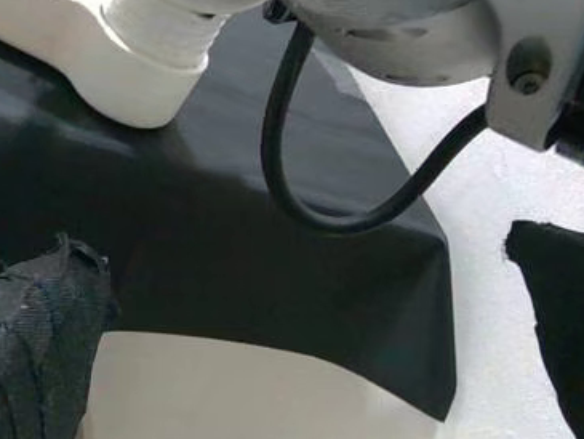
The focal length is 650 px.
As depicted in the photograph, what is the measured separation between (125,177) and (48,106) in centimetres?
4.2

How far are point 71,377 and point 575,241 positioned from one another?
0.235 feet

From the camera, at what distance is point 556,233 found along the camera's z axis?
3.86 inches

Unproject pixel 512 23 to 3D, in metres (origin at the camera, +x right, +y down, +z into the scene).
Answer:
(0.033, -0.029, 0.096)

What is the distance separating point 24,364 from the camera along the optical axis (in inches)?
2.87

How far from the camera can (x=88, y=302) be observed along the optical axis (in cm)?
9.3

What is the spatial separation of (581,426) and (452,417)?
0.35 m

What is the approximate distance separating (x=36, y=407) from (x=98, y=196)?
206mm

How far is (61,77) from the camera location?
27.3 centimetres

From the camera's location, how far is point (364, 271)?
37.6 cm

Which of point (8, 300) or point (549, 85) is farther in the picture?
point (549, 85)

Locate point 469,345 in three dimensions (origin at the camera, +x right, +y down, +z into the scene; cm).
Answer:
(11.1, 7.9, 41.5)

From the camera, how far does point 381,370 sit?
1.350ft

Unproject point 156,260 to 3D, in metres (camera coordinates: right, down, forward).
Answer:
(-0.063, 0.019, 0.304)

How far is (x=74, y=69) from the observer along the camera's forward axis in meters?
0.27

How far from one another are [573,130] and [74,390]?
87mm

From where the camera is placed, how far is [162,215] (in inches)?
11.48

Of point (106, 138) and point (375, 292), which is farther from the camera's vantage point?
point (375, 292)

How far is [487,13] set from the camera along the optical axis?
102 mm

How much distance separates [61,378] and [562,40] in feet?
0.27

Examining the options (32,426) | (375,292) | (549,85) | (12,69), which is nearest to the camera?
(32,426)

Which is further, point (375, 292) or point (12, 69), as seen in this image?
point (375, 292)

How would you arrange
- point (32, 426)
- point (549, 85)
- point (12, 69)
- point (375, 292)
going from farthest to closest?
point (375, 292) > point (12, 69) > point (549, 85) > point (32, 426)
